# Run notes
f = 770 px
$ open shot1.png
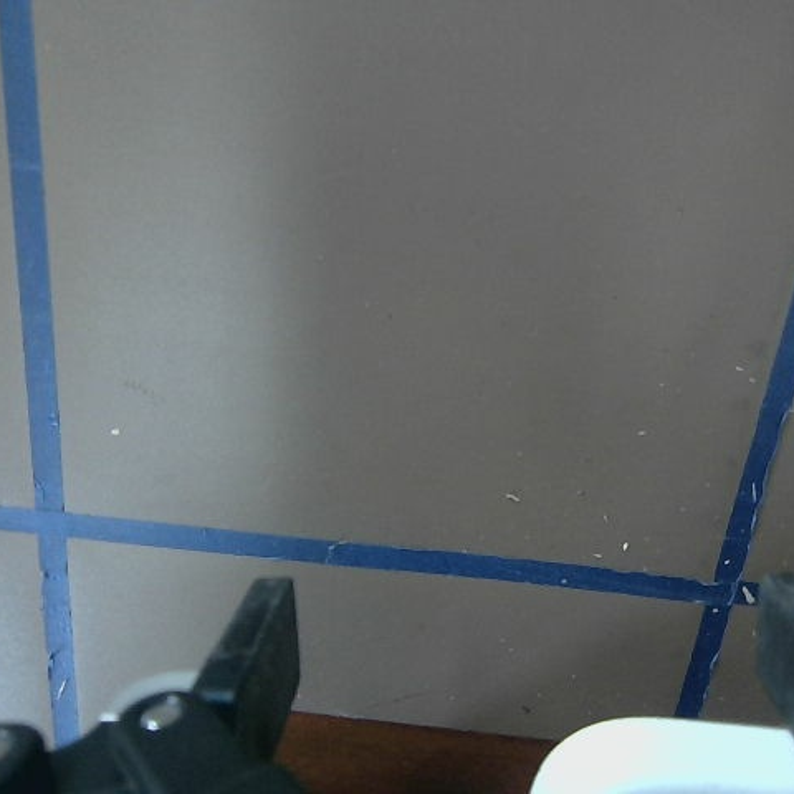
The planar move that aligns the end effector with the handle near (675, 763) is 2.5 cm right and 1.9 cm down.
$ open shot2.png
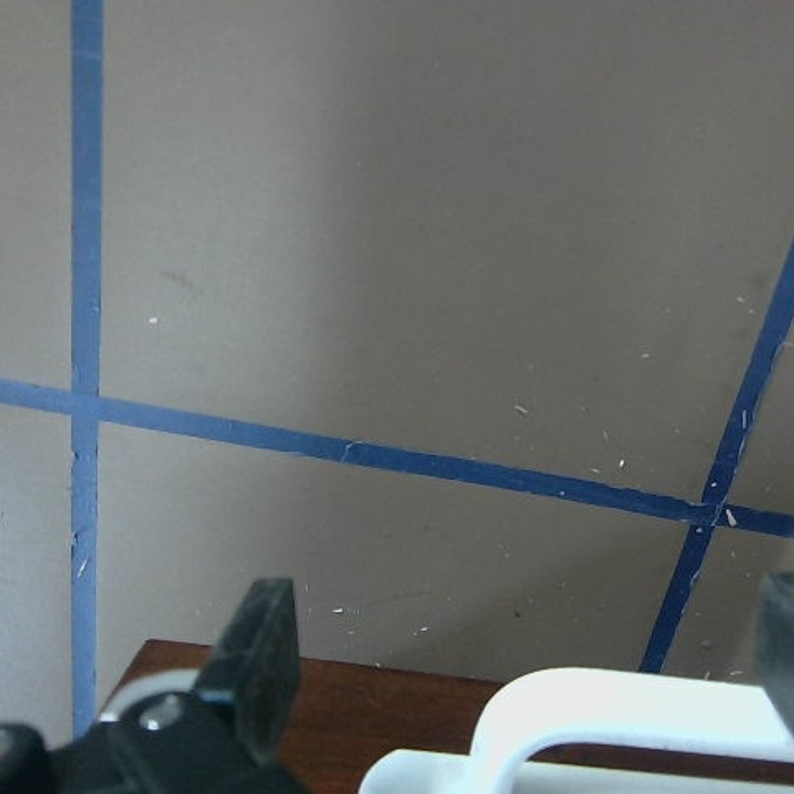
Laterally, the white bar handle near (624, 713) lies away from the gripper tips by 2.1 cm right.
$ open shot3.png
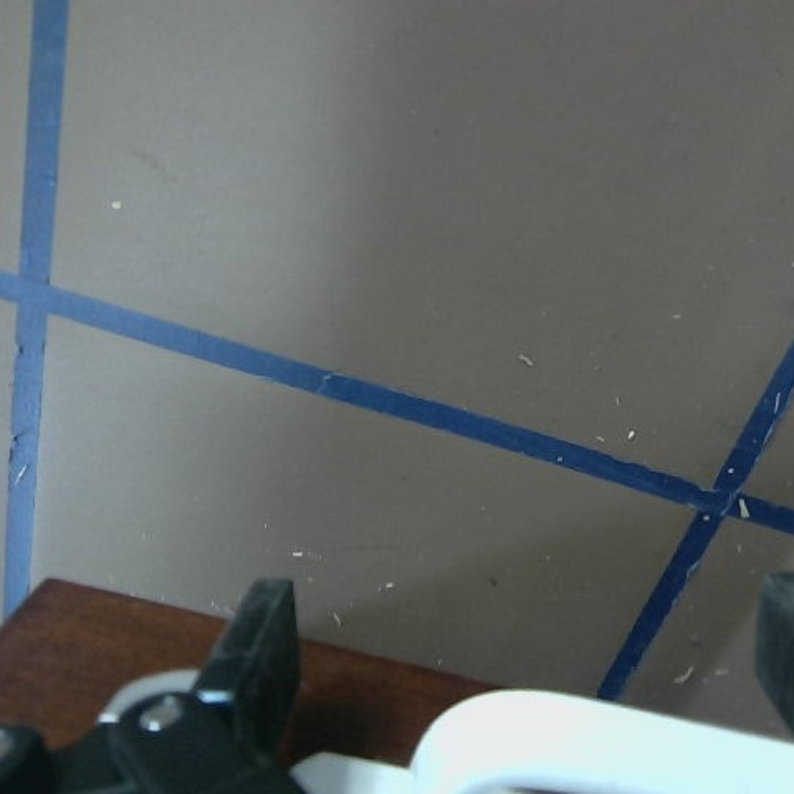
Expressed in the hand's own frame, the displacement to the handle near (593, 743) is 1.5 cm right, 3.7 cm down and 0.0 cm back.
